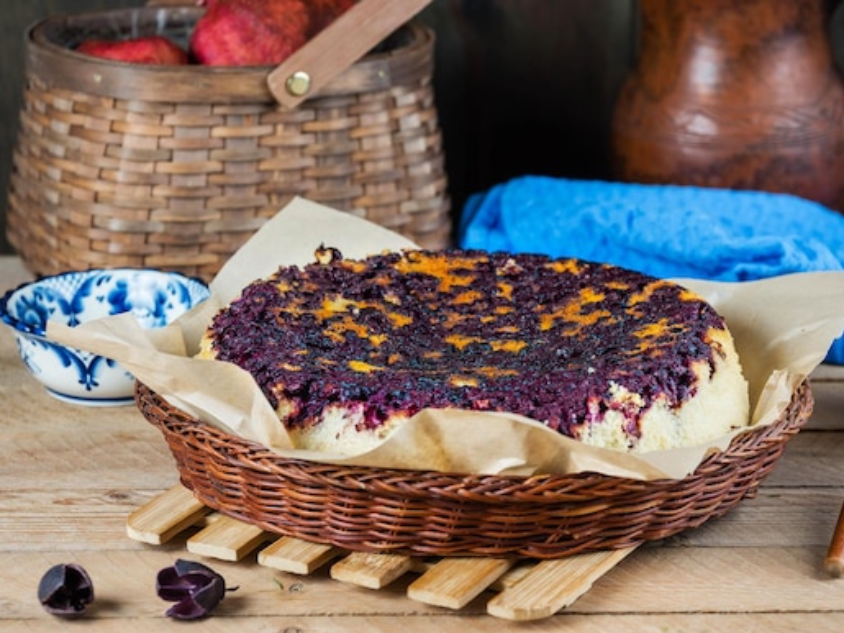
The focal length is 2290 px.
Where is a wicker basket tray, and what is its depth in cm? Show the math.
Location: (461, 494)
Endpoints: (186, 484), (751, 494)
Size in pixels = √((751 − 186)² + (494 − 484)²) = 565 px
Actual size ≈ 23.2 cm
Distance from the camera = focal length × actual size ÷ size in pixels = 2290 × 23.2 ÷ 565 = 94.0 cm
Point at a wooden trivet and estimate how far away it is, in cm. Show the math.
Location: (377, 569)
Endpoints: (127, 525), (589, 589)
Size in pixels = √((589 − 127)² + (589 − 525)²) = 466 px
Actual size ≈ 19.2 cm
Distance from the camera = focal length × actual size ÷ size in pixels = 2290 × 19.2 ÷ 466 = 94.4 cm
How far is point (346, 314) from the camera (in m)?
1.050
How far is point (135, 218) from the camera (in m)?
1.251
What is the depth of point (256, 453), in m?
0.934
